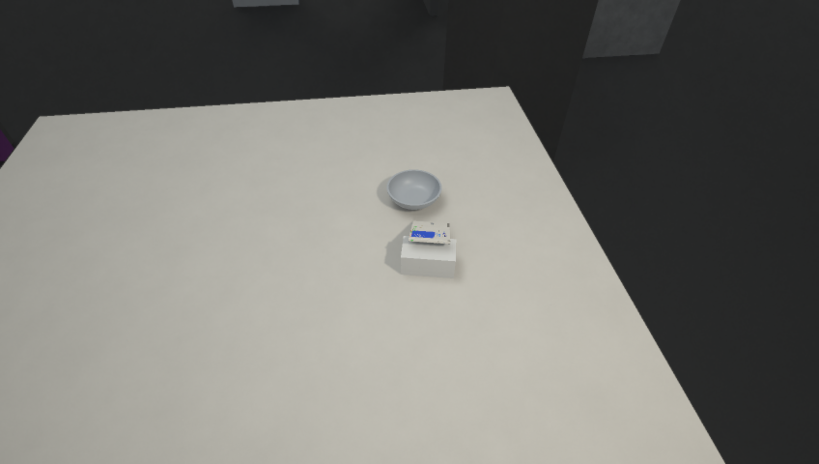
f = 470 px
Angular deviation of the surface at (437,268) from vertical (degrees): 0
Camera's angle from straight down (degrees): 44
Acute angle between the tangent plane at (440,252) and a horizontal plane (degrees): 0
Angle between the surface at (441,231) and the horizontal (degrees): 30
